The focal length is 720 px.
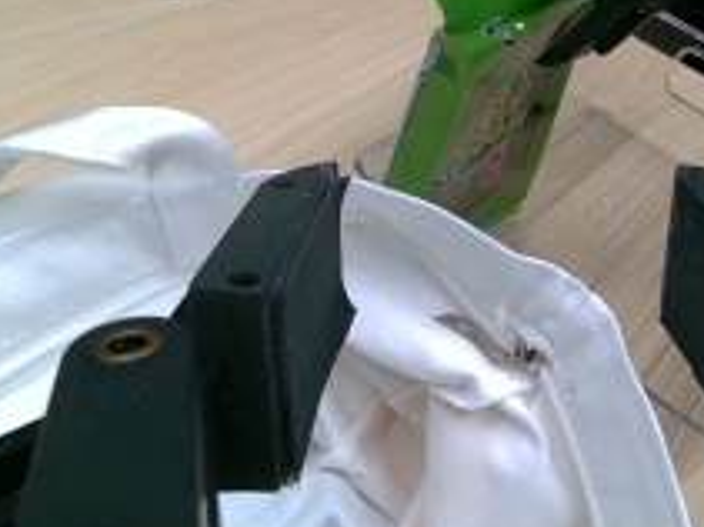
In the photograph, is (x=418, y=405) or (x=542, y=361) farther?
(x=418, y=405)

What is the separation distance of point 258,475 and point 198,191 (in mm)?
125

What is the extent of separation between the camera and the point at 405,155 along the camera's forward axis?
251 mm

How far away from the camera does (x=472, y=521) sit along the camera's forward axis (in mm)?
205

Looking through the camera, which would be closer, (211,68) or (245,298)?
(245,298)

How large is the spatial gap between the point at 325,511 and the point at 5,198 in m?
0.128

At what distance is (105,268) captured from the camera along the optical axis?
0.679 ft

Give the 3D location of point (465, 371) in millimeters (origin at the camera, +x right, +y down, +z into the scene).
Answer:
(33, 31, 207)

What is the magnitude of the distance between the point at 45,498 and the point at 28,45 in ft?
1.267

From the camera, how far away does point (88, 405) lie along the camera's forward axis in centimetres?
6.9

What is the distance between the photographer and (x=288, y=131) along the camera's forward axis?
384mm

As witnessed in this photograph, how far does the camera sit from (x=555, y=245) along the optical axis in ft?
1.179

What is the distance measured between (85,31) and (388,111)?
170mm

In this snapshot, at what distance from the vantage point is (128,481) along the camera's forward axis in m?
0.060

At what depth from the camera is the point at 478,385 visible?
20.6 centimetres

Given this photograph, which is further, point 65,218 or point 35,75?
point 35,75

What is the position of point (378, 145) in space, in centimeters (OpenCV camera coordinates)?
(1.5, -6.4, 38.8)
